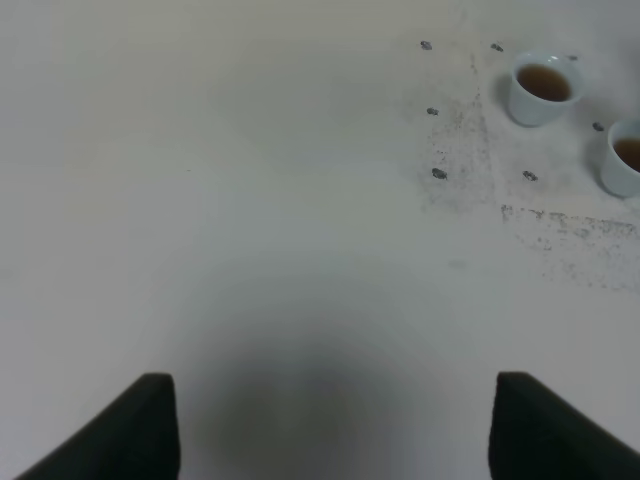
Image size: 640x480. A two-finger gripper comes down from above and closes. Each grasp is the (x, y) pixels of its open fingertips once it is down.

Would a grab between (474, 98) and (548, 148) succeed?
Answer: No

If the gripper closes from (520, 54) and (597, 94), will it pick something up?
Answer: No

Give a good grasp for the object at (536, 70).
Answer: [[491, 79], [578, 120]]

